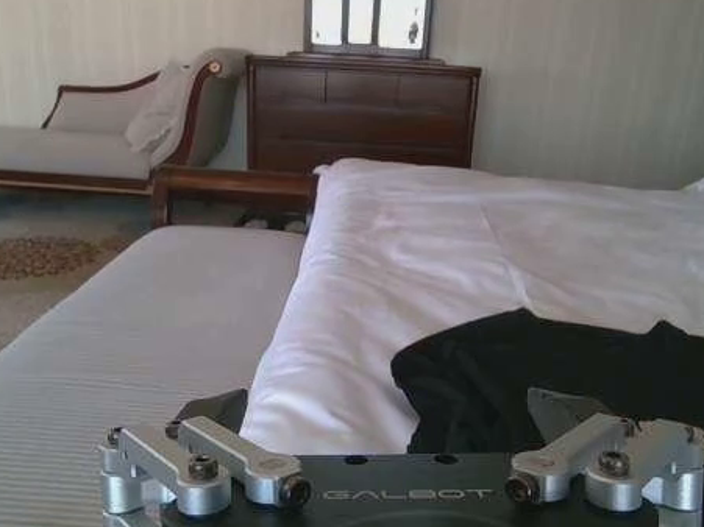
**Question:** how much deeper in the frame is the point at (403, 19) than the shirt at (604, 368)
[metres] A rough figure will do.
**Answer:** 2.7 m

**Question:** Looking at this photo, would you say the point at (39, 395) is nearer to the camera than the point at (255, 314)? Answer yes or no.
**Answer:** yes

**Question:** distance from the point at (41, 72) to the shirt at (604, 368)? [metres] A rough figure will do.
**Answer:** 3.8 m

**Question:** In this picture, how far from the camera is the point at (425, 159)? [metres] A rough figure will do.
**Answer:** 3.1 m

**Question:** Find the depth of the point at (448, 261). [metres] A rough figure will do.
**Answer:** 1.0 m

